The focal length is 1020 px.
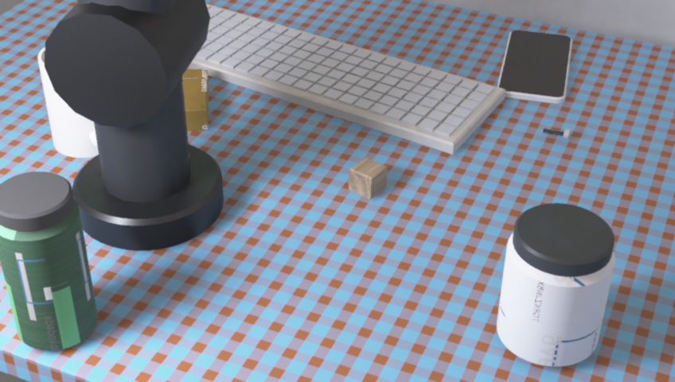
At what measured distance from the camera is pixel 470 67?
117.1 centimetres

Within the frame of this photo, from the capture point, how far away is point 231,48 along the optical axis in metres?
1.168

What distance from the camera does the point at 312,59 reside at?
1.148 meters

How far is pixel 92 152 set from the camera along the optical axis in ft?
3.323

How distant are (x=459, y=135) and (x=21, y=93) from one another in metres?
0.479

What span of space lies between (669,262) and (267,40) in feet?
1.735

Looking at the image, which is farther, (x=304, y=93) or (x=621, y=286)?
(x=304, y=93)

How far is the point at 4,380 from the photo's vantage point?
203.2cm

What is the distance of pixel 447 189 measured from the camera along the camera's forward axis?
97.6 centimetres

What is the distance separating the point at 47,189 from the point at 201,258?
18.4 cm

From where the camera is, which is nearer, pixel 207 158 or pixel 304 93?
pixel 207 158

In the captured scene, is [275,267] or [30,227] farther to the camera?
[275,267]

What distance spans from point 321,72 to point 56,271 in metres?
0.463

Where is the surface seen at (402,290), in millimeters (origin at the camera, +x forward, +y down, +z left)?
(856, 84, -54)

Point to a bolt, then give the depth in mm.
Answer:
[558,133], 1046 mm

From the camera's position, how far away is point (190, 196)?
903mm

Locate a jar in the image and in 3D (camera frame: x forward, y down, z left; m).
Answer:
[555,284], at (0.732, 0.067, -0.157)

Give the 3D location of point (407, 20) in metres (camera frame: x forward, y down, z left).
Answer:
(1.268, -0.212, -0.088)

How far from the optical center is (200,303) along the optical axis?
841 mm
